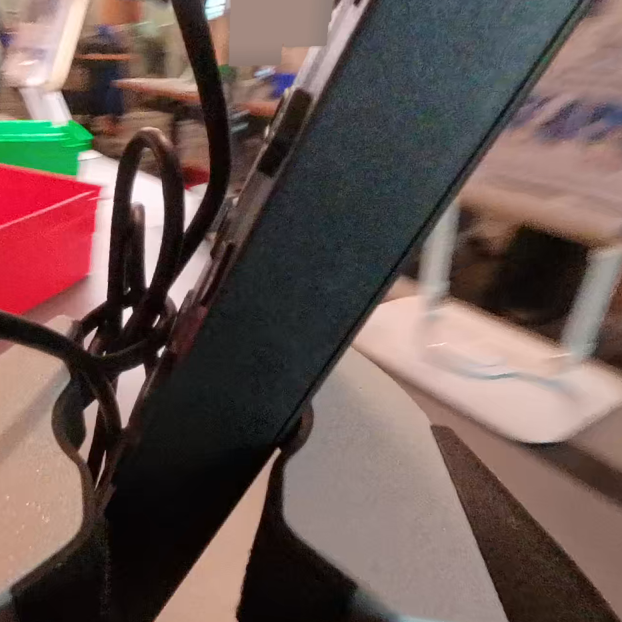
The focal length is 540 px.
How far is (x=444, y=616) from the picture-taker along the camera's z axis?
6.6cm

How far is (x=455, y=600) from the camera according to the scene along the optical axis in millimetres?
68

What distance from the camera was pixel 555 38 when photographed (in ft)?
0.23

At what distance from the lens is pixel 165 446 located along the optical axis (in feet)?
0.28

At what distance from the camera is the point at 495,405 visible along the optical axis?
0.49 meters

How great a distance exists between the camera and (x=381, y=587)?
68mm

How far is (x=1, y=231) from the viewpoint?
1.357 feet

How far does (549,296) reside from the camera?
219.6 centimetres

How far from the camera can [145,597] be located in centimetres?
10.0
